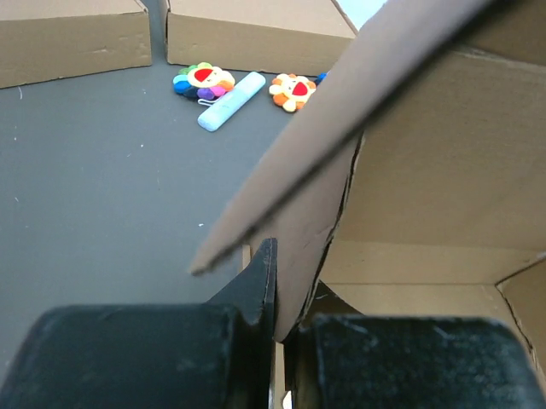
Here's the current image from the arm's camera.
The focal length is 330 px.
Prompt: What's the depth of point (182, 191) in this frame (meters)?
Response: 0.307 meters

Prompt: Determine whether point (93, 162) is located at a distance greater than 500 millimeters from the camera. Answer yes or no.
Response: no

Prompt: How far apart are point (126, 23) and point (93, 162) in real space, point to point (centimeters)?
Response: 16.4 centimeters

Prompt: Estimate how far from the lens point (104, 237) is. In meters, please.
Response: 0.262 meters

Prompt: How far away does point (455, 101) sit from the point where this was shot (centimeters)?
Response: 14.2 centimeters

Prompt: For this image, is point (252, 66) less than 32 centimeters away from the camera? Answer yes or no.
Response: no

